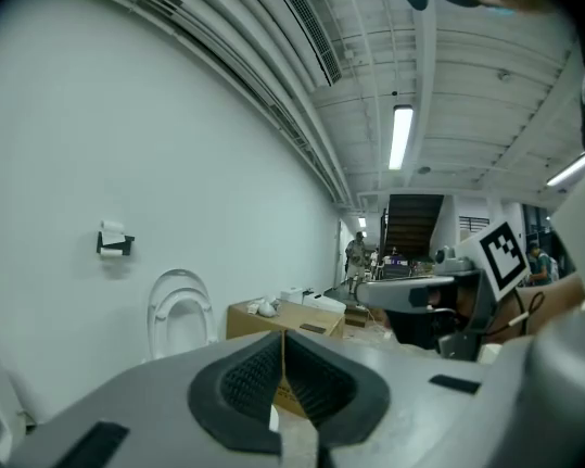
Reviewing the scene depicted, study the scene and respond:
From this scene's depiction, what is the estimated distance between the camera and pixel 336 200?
12.624 ft

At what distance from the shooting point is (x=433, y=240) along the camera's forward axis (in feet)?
11.891

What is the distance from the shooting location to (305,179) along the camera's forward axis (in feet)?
8.380

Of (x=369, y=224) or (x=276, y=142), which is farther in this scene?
(x=369, y=224)

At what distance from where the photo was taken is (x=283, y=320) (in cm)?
103.9

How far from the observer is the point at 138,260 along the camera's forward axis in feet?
2.088

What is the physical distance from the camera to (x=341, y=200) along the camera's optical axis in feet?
12.697

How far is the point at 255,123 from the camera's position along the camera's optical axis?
4.879 feet

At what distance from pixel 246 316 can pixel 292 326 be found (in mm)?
351

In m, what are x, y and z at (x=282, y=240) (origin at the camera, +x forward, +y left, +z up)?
(1.948, 0.116, -0.077)

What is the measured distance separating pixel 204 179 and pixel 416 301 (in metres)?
1.227

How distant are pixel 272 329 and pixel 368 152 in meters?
2.831

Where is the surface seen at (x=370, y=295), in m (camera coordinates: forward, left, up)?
(0.147, -0.078, -0.060)

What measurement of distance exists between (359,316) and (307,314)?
81.51 inches

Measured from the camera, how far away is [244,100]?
1.325 meters

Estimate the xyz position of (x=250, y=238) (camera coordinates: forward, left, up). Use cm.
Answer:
(144.2, 38.1, -3.7)

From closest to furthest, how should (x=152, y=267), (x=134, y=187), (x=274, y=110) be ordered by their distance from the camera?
1. (x=134, y=187)
2. (x=152, y=267)
3. (x=274, y=110)

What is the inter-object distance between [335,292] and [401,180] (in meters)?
2.989

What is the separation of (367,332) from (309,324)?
6.210ft

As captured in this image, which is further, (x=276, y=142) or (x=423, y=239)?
(x=423, y=239)

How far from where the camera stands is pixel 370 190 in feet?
12.018

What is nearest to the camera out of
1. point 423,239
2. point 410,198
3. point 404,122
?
point 404,122

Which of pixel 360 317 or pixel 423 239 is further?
pixel 423 239
